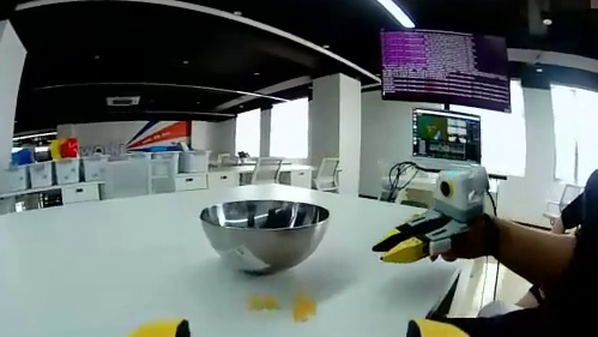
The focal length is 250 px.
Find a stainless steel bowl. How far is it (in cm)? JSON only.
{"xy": [263, 236], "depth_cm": 29.6}
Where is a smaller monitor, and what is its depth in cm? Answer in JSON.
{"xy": [444, 134], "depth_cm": 96.3}
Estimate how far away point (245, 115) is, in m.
5.778
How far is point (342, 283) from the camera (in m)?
0.346
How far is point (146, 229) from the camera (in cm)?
54.5
